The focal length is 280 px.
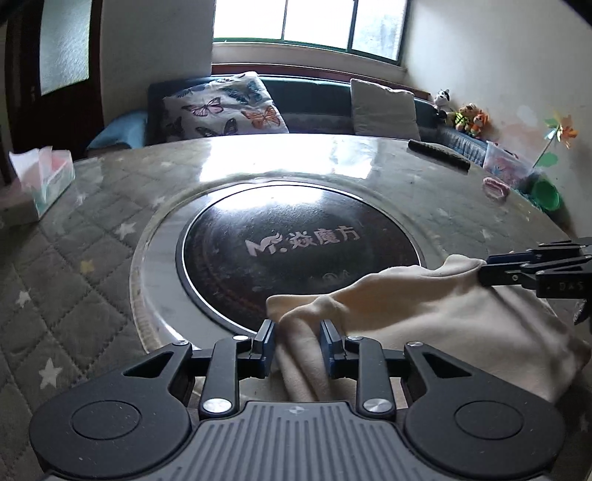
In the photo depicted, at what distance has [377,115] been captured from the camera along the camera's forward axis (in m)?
1.736

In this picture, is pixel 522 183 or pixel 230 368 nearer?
pixel 230 368

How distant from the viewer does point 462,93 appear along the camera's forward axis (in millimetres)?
1785

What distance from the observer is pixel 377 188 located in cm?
36.5

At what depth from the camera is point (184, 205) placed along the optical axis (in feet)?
0.941

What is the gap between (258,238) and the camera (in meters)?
0.255

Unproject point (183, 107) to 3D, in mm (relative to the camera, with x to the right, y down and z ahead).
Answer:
(-596, -803, 1195)

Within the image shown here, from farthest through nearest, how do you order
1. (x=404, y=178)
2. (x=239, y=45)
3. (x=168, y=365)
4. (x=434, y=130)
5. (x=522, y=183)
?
(x=434, y=130) → (x=239, y=45) → (x=522, y=183) → (x=404, y=178) → (x=168, y=365)

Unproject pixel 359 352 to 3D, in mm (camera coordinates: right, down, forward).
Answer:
(23, 34, 96)

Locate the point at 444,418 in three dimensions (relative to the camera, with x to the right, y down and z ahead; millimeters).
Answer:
(34, 36, 49)

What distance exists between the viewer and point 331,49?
210.5 centimetres

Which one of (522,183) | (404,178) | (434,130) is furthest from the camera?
(434,130)

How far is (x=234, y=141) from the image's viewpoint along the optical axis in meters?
0.463

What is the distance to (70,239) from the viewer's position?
0.718 ft

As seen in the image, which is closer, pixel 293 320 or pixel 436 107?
pixel 293 320

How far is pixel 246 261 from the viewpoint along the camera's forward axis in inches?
9.05

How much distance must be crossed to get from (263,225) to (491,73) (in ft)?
8.145

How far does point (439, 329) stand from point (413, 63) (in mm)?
3166

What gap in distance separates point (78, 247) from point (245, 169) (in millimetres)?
242

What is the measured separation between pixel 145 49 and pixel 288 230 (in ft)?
5.911

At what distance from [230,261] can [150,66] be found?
5.879ft

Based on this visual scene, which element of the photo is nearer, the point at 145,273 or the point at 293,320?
the point at 293,320

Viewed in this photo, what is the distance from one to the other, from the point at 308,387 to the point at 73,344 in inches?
6.46
